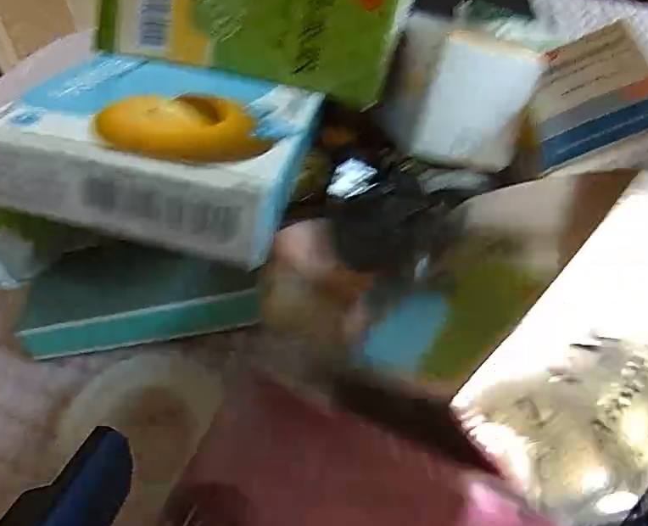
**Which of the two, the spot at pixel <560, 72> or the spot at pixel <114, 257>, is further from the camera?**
spot at pixel <114, 257>

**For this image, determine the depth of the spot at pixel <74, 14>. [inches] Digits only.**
48.6

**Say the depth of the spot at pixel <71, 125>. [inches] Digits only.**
4.2

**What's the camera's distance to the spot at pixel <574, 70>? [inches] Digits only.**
5.4

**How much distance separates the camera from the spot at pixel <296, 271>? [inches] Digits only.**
5.0

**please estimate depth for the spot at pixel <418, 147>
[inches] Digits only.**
5.7

